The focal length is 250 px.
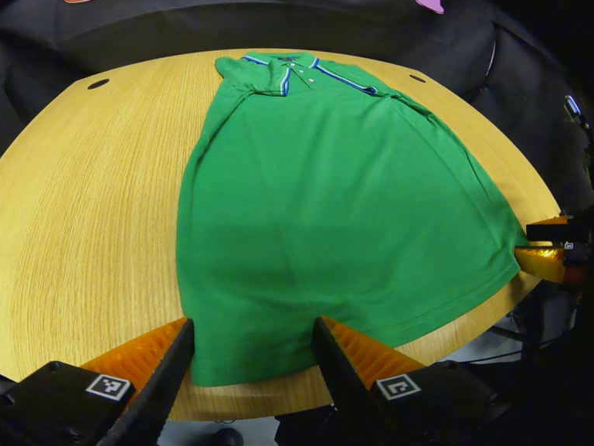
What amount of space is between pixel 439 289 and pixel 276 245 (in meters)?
0.127

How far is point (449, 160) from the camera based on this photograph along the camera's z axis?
25.5cm

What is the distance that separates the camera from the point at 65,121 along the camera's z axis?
0.747ft

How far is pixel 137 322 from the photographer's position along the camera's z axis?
115 millimetres

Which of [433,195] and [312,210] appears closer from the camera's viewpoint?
[312,210]

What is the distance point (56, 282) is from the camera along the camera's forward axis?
0.366 ft

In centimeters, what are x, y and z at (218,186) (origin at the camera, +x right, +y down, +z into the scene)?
(-5.9, -3.2, 18.0)

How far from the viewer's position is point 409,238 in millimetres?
177

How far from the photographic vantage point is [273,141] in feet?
0.724

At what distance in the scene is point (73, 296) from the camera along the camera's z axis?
0.111 metres

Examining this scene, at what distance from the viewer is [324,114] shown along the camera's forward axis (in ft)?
0.866

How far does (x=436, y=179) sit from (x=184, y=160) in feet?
0.811

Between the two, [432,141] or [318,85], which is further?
[318,85]

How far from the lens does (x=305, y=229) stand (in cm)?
16.7

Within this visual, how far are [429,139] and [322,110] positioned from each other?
145mm

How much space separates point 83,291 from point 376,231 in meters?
0.217

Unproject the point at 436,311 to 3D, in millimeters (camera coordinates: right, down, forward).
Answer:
(103, 69, 147)

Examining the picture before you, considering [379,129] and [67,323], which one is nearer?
[67,323]

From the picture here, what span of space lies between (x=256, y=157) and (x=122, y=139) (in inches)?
6.33

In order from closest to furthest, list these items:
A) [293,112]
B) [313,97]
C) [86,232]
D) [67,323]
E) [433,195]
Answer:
[67,323] → [86,232] → [433,195] → [293,112] → [313,97]

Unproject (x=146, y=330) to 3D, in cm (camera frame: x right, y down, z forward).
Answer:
(-8.8, 7.4, 11.4)

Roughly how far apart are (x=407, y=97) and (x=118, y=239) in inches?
17.91

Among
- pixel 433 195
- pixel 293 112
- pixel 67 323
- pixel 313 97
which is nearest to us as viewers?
pixel 67 323
